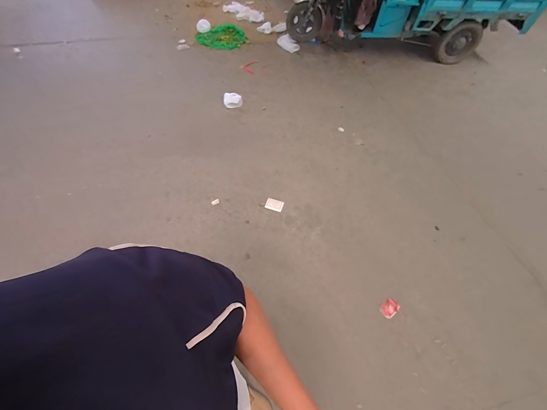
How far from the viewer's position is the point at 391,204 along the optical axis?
1778 millimetres

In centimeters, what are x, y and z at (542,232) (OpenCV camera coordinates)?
(181.6, 18.5, 167.1)

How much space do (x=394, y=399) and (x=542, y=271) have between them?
4.154 ft

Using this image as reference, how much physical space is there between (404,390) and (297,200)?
45.29 inches

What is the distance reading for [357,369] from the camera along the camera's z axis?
1.164m

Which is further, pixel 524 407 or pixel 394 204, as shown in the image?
pixel 394 204

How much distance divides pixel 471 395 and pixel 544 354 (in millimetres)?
506

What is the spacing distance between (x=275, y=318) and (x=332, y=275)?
0.399 meters

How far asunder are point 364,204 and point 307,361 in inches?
42.13

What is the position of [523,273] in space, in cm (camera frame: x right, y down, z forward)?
(153.1, 42.1, 152.1)

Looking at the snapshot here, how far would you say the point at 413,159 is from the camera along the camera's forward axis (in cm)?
211.4

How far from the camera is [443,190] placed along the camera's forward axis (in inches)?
75.28

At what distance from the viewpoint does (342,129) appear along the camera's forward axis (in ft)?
6.977

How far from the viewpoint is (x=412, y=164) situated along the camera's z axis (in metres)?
2.084

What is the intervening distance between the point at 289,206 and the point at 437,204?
1086mm

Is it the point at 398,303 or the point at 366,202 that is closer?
the point at 398,303

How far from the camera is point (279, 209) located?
1693 millimetres

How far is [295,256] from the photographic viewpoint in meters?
1.484

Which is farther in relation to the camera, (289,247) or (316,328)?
(289,247)

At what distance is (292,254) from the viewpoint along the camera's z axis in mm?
1494

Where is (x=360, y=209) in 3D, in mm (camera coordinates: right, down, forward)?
(607, 29, 1733)
